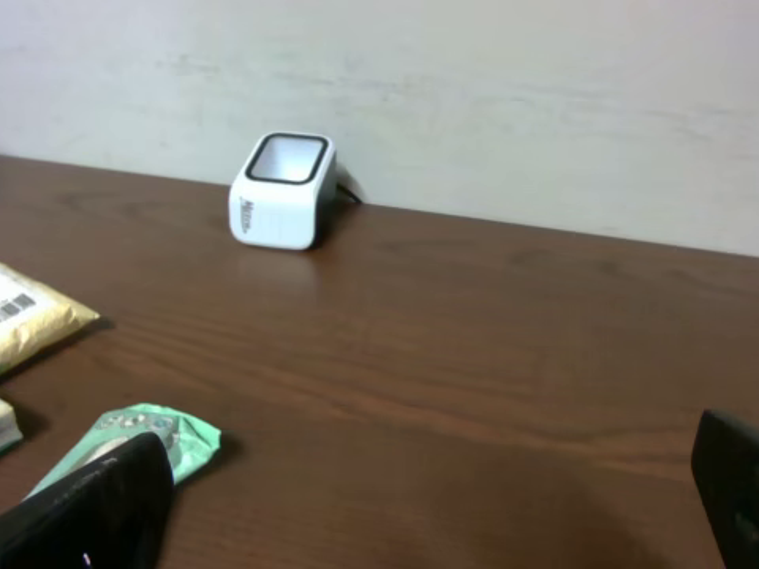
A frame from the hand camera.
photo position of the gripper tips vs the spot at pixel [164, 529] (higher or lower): higher
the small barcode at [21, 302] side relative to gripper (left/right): left
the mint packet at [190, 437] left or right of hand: left
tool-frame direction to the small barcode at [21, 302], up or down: down
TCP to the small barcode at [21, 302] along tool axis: 238 millimetres
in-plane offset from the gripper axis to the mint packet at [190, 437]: left: 124 millimetres, down: 119 millimetres
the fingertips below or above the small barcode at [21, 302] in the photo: below
